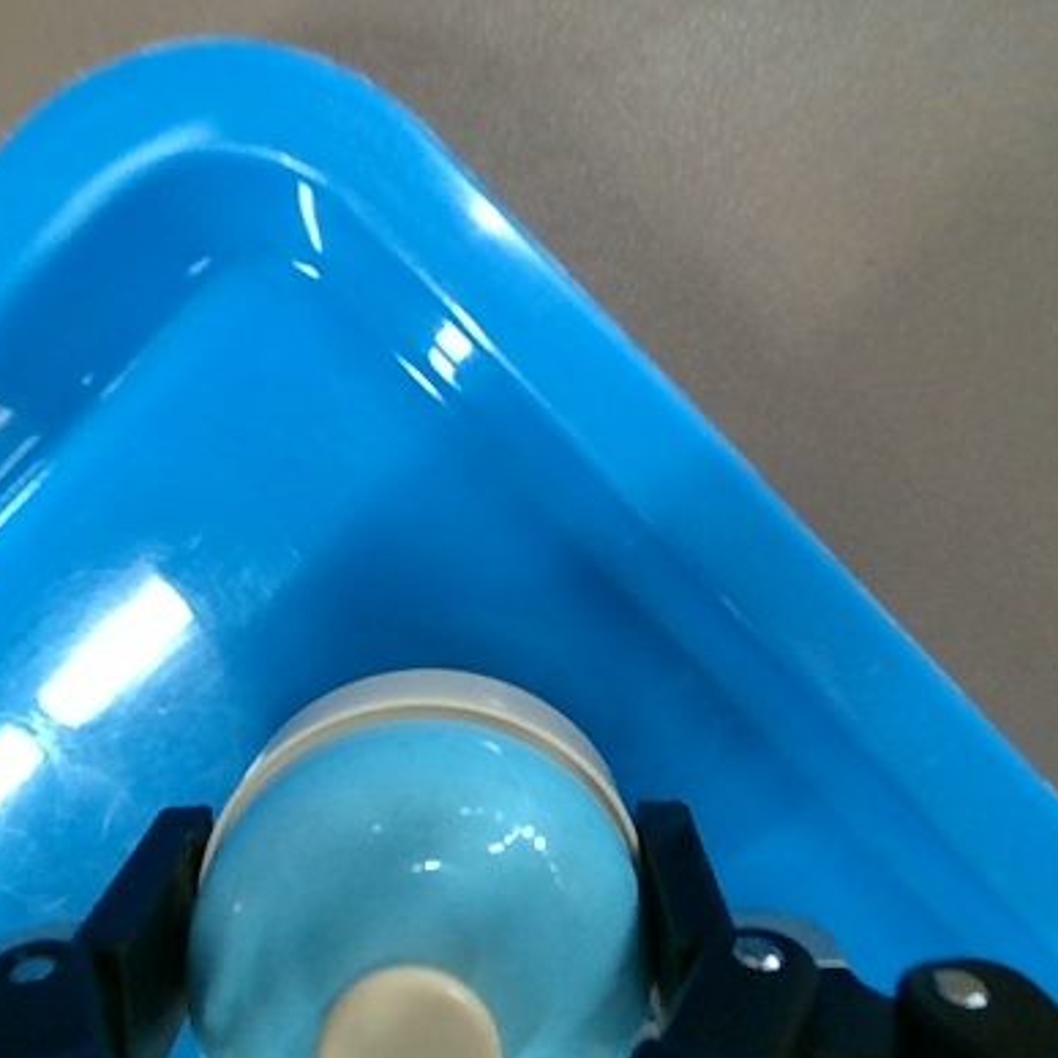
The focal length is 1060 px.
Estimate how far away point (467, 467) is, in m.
0.161
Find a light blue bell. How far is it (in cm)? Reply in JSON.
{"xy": [418, 898], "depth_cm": 11.5}
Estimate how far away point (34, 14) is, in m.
0.162
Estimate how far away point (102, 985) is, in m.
0.115
